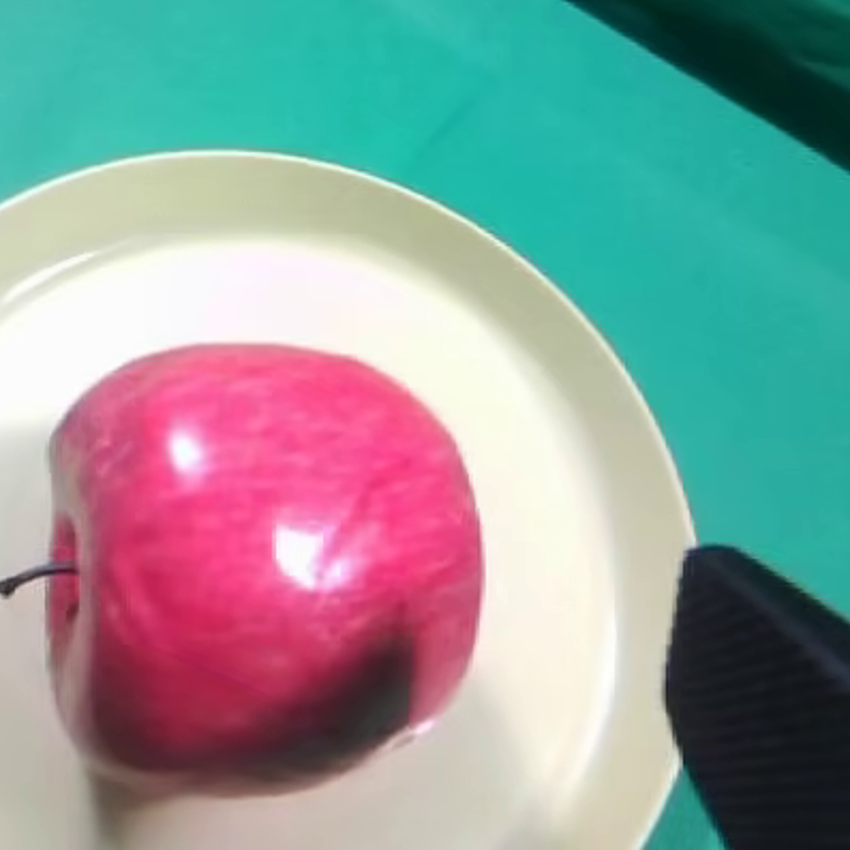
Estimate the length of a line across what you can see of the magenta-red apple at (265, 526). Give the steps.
Actual size: about 6.0 cm
Opposite edges: (265, 345), (265, 791)
Size in pixels = 791 - 345 = 446 px
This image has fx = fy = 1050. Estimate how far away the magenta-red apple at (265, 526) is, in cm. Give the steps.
Depth = focal length * actual size / size in pixels = 1050 * 6.0 / 446 = 14.1 cm
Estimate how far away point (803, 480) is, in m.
0.261
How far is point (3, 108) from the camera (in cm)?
28.9
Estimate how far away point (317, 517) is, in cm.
13.6
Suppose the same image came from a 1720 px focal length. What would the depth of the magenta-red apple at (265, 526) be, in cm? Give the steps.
Depth = focal length * actual size / size in pixels = 1720 * 6.0 / 446 = 23.1 cm
